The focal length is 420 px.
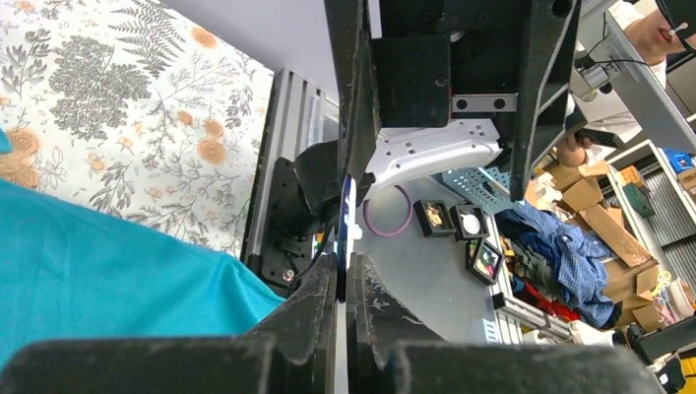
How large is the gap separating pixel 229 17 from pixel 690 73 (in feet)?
14.30

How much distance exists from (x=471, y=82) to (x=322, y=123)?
540 mm

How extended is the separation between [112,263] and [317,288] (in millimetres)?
373

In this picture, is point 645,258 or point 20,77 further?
point 645,258

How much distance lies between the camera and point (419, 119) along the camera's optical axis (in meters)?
0.23

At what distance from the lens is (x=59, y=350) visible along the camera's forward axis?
0.03m

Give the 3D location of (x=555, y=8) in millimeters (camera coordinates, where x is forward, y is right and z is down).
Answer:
(170, 83, -76)

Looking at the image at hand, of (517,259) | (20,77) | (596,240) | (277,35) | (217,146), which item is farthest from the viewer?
(596,240)

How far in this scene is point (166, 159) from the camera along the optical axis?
51.0cm

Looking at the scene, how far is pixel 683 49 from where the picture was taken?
741mm

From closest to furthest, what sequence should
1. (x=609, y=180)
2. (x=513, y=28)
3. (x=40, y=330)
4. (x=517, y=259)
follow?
(x=513, y=28), (x=40, y=330), (x=517, y=259), (x=609, y=180)

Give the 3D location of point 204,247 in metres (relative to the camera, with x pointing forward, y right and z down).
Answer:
(0.482, -0.164, 0.058)

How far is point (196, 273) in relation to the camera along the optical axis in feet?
1.47

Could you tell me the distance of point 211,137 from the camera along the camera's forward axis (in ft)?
1.88

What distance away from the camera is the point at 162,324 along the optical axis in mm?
406

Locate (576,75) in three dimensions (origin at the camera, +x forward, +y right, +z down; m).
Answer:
(0.871, 0.472, -0.251)

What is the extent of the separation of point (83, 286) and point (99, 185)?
0.367 feet

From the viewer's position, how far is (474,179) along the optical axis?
89.6 cm

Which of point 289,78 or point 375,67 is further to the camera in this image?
point 289,78

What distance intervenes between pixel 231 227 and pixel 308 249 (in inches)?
4.21

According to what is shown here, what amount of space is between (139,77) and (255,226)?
241 millimetres

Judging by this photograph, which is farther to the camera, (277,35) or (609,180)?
(609,180)

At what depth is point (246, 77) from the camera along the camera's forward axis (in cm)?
68.2
